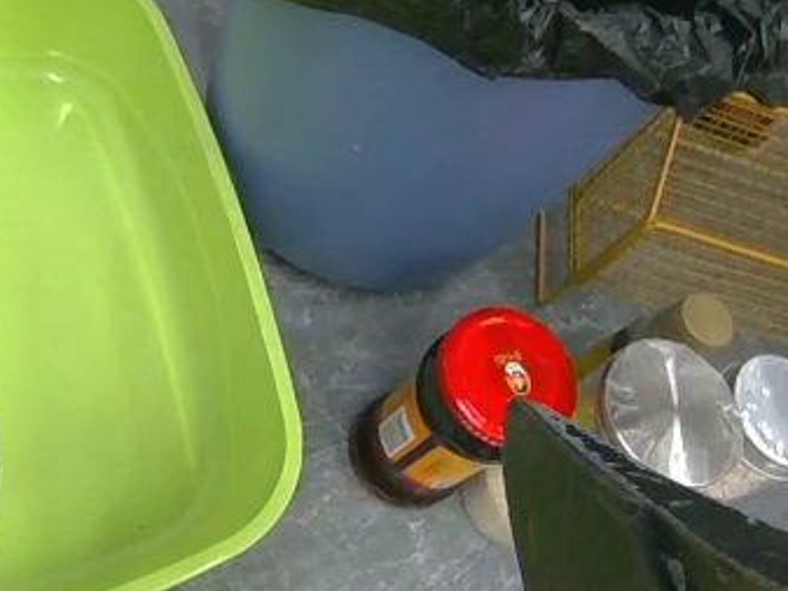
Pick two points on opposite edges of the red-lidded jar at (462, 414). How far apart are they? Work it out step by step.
Physical span ~ 5.7 cm
Edge pixels: (423, 355), (494, 462)
Span in pixels = sqrt((494 - 423)**2 + (462 - 355)**2) = 128 px
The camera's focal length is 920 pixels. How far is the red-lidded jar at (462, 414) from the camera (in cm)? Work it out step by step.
Distance = focal length * physical span / span in pixels = 920 * 5.7 / 128 = 41.0 cm
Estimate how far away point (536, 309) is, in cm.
59.6
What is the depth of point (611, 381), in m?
0.40
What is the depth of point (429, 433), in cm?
42.6
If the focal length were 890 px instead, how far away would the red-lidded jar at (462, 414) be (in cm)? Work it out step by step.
Distance = focal length * physical span / span in pixels = 890 * 5.7 / 128 = 39.6 cm
